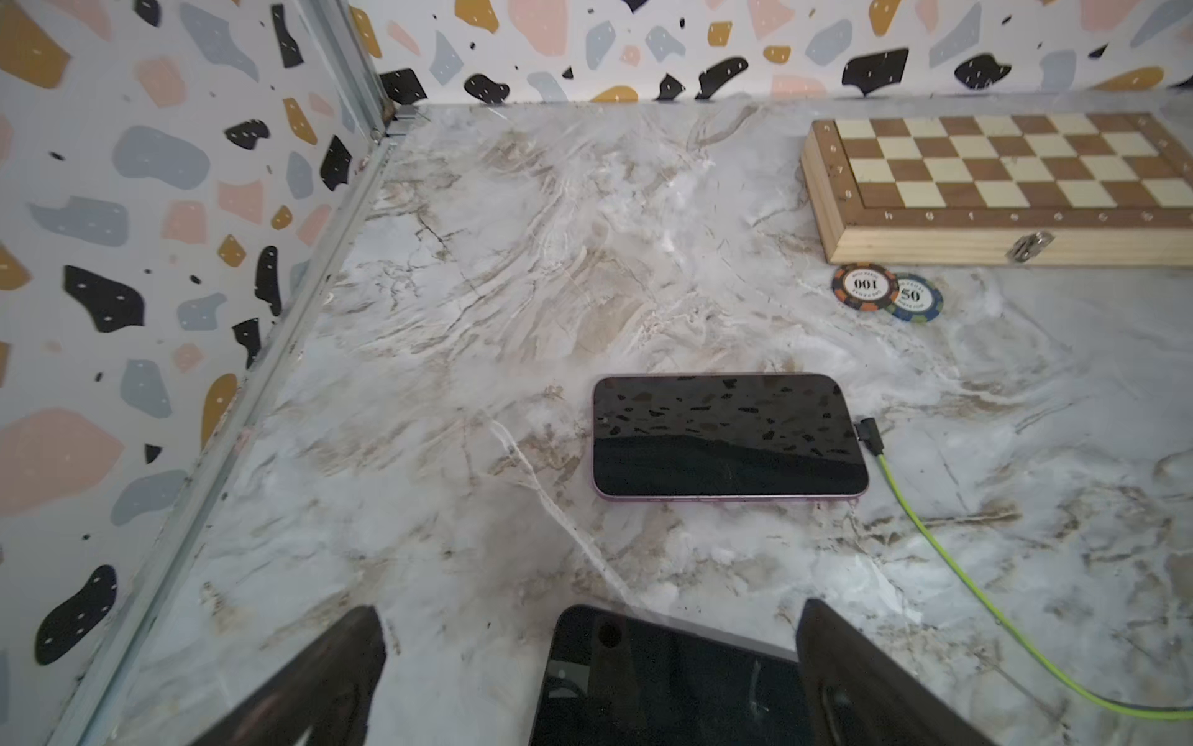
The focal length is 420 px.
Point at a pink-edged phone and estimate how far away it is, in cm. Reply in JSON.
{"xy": [747, 436], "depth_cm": 23.2}
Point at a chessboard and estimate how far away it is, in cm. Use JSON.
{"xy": [938, 190], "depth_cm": 28.8}
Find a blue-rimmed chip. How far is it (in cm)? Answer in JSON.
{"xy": [917, 306], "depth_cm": 27.5}
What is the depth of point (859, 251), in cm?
28.9
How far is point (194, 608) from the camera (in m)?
0.215
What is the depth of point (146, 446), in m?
0.281
